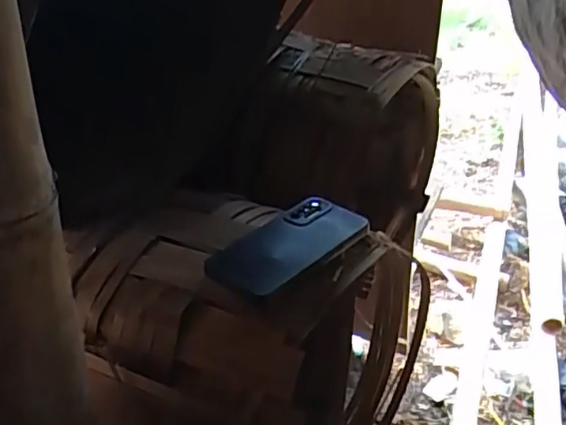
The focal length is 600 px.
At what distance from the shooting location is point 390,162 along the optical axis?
47.06 inches

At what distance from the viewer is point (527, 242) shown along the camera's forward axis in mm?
2644

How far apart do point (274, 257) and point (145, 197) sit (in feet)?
0.61

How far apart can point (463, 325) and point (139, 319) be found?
1.70 metres

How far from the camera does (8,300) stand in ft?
1.08

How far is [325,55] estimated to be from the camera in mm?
882

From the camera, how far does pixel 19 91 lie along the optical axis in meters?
0.30

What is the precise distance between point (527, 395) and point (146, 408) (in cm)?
155.8

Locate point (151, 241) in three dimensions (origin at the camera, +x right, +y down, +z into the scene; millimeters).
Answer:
(-128, 28, 577)

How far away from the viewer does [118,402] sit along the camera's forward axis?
1.620 feet

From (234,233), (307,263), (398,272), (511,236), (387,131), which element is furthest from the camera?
(511,236)

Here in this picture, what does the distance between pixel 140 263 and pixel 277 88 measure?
41.9cm

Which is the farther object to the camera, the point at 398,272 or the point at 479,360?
the point at 479,360

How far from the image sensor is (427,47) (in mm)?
1546

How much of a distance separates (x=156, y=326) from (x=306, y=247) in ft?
0.50

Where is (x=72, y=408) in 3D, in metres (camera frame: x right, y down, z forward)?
(-0.139, 0.129, 0.386)

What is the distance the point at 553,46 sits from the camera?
1.21m

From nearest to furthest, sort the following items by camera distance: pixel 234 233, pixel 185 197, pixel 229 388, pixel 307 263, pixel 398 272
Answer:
pixel 229 388 < pixel 307 263 < pixel 234 233 < pixel 185 197 < pixel 398 272

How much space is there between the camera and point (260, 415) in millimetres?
485

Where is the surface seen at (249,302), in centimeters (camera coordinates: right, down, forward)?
(-2.8, 7.7, 50.5)

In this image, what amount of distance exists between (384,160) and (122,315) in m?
0.77

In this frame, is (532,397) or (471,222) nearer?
(532,397)
